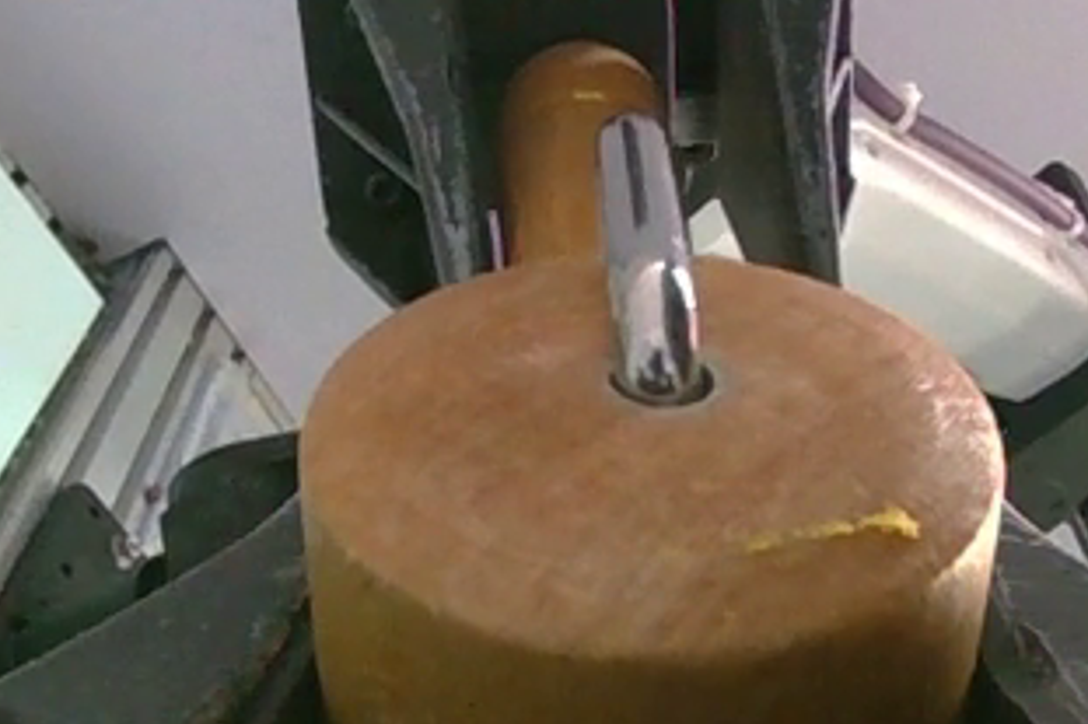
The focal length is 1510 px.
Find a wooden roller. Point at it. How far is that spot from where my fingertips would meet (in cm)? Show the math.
Where the fingertips would meet: pixel (650, 438), depth ≈ 14.9 cm
Wooden roller: pixel (648, 596), depth ≈ 7.6 cm
Ahead = object depth - fingertip depth = 7.6 - 14.9 = -7.3 cm
Right of the fingertips ≈ 0.1 cm
Down from the fingertips ≈ -0.1 cm
Total distance = sqrt(ahead^2 + right^2 + down^2) = sqrt((-7.3)^2 + 0.1^2 + (-0.1)^2) = 7.3 cm
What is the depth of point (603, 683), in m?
0.07
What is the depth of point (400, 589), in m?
0.08
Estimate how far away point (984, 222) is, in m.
0.46
